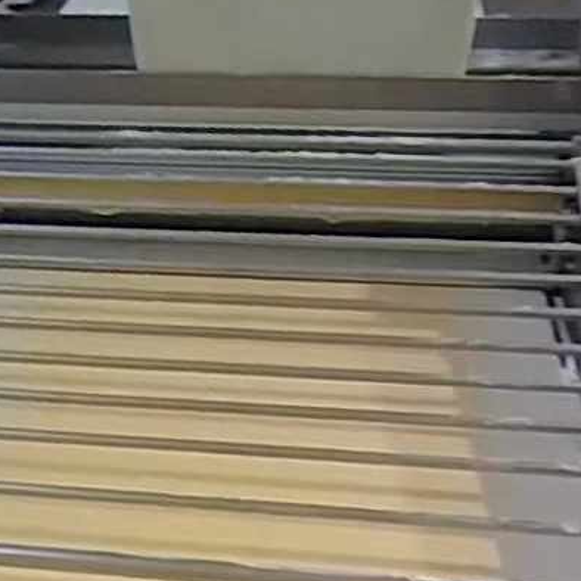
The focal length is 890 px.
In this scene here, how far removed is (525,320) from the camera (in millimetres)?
560

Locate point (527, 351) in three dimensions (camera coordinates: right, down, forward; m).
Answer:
(0.142, 0.036, 0.544)

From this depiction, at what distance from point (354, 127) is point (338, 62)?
0.06 metres

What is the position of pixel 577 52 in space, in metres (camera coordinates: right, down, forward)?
(0.235, -0.196, 0.739)

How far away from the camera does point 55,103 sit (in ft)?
2.26

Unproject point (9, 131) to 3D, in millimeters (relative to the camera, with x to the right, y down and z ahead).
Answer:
(-221, -125, 689)

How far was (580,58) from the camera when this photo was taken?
2.416ft

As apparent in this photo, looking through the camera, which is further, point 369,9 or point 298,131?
point 298,131

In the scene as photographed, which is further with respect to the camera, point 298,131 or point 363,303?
point 298,131

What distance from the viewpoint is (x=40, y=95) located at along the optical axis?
27.38 inches

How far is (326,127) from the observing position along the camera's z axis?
0.69 metres

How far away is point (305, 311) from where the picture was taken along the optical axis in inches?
22.28

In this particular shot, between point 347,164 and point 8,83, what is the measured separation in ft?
0.93

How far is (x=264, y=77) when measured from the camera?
0.66 m

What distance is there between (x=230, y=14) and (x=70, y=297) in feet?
0.75

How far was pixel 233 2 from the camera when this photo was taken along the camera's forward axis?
62.1 cm

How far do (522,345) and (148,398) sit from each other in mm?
228

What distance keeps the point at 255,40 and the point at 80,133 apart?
15.4 centimetres

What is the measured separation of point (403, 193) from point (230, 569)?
0.994ft

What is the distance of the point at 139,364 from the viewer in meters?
0.54
